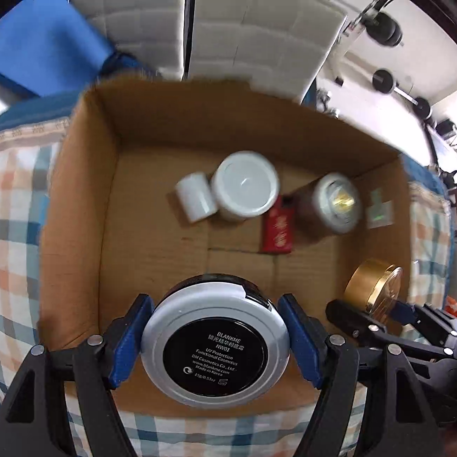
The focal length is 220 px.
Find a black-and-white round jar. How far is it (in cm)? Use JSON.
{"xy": [216, 341], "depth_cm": 8.5}
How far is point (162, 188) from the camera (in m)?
0.229
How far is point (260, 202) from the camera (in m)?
0.207
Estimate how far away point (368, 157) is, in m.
0.194
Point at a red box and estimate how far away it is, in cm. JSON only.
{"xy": [278, 227], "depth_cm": 23.6}
